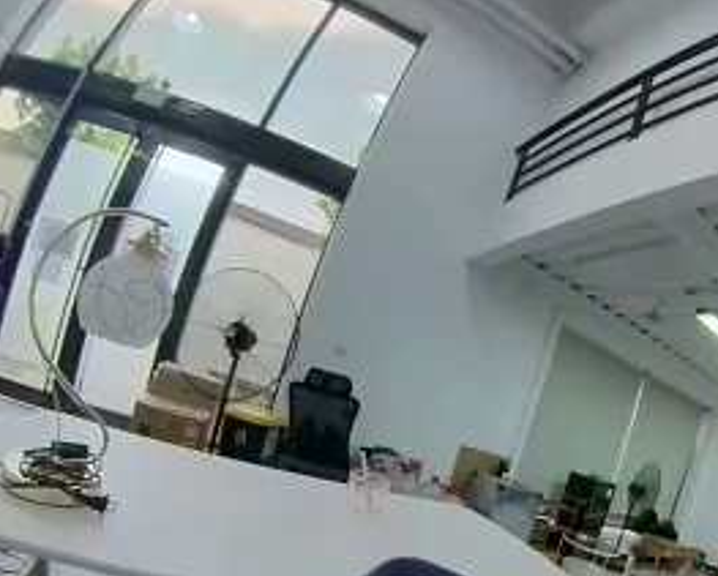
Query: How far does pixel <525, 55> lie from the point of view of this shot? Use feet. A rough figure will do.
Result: 14 feet.
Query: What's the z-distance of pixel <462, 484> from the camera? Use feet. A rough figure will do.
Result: 11 feet.
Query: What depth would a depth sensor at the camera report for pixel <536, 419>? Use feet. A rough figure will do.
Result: 12 feet.
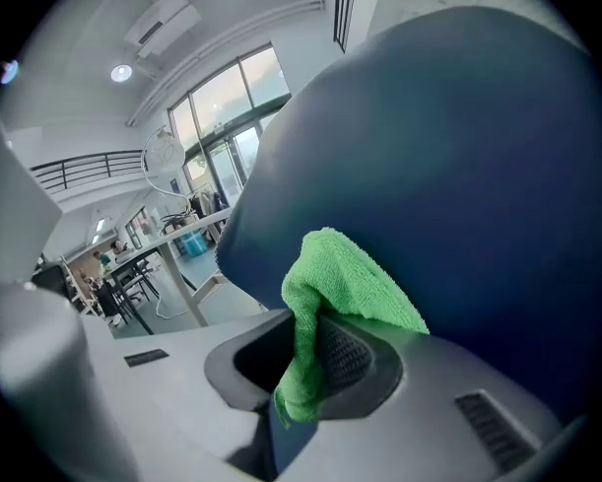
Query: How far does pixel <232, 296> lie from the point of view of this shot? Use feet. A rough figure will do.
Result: 4 feet.
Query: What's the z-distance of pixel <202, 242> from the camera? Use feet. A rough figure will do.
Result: 11 feet.
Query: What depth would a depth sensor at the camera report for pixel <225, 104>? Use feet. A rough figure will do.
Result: 9 feet.
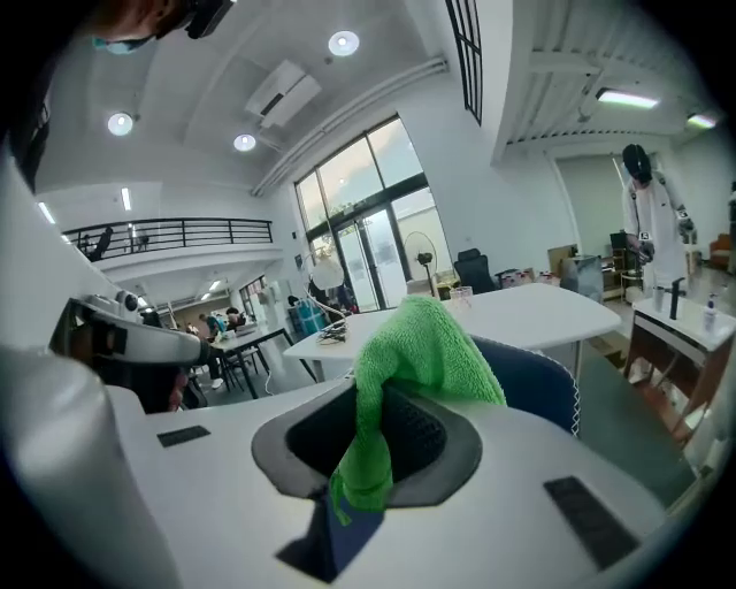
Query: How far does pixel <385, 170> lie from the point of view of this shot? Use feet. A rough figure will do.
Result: 11 feet.
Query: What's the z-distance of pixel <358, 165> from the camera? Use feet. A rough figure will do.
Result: 12 feet.
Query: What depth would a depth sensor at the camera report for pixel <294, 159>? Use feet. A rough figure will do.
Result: 13 feet.
